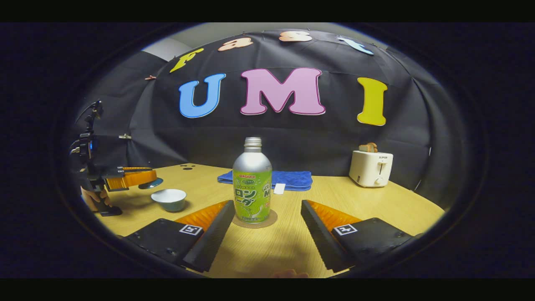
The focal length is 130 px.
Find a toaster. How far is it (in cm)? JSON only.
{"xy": [370, 168], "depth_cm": 34.1}
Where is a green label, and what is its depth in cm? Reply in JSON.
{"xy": [251, 182], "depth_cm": 20.3}
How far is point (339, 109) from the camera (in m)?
0.472
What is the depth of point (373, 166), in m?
0.331
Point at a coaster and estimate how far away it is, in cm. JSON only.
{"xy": [272, 218], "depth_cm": 24.4}
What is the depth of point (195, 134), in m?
0.621
